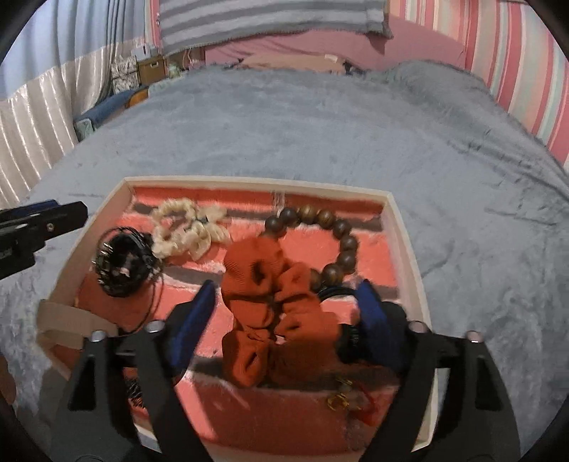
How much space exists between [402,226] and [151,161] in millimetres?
385

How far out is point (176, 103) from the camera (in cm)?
56.8

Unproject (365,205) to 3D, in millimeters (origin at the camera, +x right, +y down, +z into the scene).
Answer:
(88, -23, 229)

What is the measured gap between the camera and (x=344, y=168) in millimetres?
304

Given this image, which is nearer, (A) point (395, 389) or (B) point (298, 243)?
(A) point (395, 389)

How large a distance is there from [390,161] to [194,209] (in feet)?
1.019

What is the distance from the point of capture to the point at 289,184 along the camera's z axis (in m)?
0.226

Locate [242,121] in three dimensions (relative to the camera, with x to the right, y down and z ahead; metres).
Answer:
(-0.090, -0.220, 0.422)

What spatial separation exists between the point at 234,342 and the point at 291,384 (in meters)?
0.055

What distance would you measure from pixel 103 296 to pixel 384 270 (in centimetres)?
27.6

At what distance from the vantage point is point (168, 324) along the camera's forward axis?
73mm

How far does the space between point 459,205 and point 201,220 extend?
1.149ft

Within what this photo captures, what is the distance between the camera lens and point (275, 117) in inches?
17.16

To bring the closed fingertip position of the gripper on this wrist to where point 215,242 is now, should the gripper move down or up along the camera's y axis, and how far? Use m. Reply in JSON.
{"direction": "up", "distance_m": 0.021}

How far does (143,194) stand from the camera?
0.241 m

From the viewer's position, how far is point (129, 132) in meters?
0.438

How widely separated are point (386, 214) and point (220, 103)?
1.768ft

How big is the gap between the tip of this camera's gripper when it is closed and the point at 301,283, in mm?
10

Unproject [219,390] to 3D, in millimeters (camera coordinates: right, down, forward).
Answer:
(-46, 115, 118)

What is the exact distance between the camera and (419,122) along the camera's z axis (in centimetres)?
50.7

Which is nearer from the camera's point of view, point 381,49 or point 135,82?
point 381,49

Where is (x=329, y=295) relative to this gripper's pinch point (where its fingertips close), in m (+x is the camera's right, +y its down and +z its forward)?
(0.035, 0.020, 0.042)

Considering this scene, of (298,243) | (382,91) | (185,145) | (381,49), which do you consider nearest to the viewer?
(298,243)

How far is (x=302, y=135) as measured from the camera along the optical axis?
372 millimetres

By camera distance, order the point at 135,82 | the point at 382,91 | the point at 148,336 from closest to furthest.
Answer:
the point at 148,336
the point at 382,91
the point at 135,82

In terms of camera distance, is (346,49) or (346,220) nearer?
(346,220)

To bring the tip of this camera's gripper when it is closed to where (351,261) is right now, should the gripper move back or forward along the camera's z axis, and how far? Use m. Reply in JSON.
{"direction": "forward", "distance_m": 0.051}
